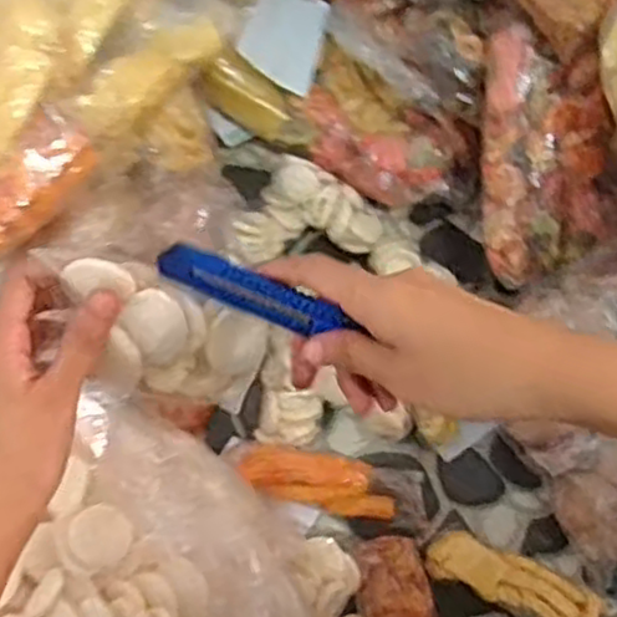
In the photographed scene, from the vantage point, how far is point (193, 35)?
630mm

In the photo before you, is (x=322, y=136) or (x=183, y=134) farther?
(x=322, y=136)

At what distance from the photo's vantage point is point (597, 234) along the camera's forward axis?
0.642m

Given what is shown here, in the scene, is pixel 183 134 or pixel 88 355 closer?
pixel 88 355

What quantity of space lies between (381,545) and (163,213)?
0.999ft

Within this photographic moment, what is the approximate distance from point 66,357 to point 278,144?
1.398 feet

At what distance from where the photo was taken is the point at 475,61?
2.167 ft

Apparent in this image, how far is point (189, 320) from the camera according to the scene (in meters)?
0.385

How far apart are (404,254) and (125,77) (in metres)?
0.263

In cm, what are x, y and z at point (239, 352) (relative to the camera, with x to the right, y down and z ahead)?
(-3.4, 2.1, 40.5)

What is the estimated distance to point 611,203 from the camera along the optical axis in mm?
639

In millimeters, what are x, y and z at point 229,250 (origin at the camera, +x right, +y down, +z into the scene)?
(-65, -48, 680)

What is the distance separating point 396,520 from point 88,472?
258mm

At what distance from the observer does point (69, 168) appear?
0.601 m

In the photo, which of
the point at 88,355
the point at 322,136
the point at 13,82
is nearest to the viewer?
the point at 88,355

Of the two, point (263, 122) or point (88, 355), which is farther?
point (263, 122)

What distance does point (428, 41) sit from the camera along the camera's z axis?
667 mm

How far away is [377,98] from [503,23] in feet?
0.468

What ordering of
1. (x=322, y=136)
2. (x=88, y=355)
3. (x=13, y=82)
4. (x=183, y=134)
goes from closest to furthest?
(x=88, y=355)
(x=13, y=82)
(x=183, y=134)
(x=322, y=136)

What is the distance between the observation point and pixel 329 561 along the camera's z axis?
62.5cm

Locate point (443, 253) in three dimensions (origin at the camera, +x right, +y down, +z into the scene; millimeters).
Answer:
(123, -51, 768)

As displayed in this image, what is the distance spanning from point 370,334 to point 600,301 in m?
0.319

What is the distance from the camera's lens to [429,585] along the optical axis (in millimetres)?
634
